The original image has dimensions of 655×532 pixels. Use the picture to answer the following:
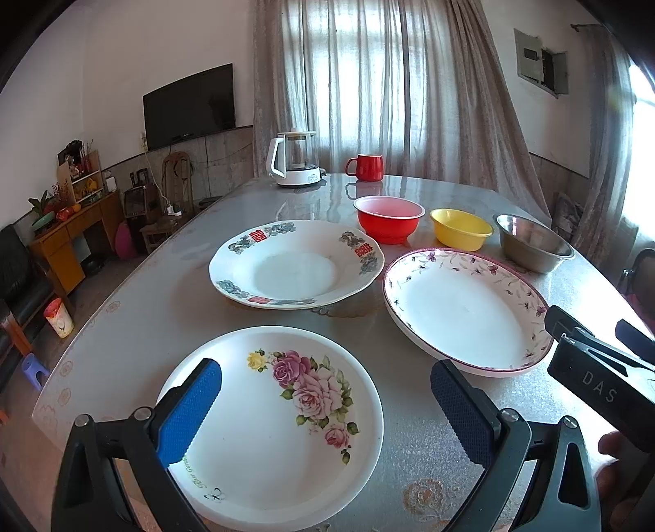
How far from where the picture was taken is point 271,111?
155.6cm

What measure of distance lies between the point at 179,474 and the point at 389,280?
9.89 inches

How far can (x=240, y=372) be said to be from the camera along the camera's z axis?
18.4cm

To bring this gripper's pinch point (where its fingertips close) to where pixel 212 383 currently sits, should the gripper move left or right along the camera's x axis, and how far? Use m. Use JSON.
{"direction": "left", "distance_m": 0.047}

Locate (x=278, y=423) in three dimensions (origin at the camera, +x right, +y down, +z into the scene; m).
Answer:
(-0.032, 0.095, 0.154)

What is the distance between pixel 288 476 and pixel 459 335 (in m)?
0.190

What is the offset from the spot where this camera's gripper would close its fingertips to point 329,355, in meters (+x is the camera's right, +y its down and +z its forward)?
(0.003, 0.016, 0.049)

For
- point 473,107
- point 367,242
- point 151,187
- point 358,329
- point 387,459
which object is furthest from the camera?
point 151,187

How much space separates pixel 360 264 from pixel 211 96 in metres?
2.190

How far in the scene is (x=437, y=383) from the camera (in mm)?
92

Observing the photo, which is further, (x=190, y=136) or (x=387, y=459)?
(x=190, y=136)

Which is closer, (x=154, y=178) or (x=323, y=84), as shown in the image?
(x=323, y=84)

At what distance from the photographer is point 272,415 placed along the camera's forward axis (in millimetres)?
159

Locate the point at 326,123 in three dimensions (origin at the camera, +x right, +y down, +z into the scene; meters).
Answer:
(0.012, -1.203, 1.586)

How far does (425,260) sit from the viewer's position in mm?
306

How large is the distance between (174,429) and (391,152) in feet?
6.624

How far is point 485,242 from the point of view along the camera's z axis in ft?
1.293

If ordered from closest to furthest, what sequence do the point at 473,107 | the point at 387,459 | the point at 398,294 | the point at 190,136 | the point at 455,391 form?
the point at 455,391, the point at 387,459, the point at 398,294, the point at 473,107, the point at 190,136

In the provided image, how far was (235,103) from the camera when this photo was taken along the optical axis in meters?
1.542

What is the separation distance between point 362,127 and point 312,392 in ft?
6.226

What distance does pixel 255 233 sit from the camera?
33.7 centimetres

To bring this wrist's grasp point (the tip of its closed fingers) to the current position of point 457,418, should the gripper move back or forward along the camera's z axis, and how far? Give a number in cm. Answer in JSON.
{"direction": "back", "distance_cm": 5.7}

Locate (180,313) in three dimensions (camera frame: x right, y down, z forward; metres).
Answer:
(-0.165, 0.032, 0.254)

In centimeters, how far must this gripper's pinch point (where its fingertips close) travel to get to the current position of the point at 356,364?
4.6

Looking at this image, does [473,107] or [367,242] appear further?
[473,107]

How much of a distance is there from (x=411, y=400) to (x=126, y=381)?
0.836 ft

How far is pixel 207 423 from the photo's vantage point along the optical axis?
0.487 ft
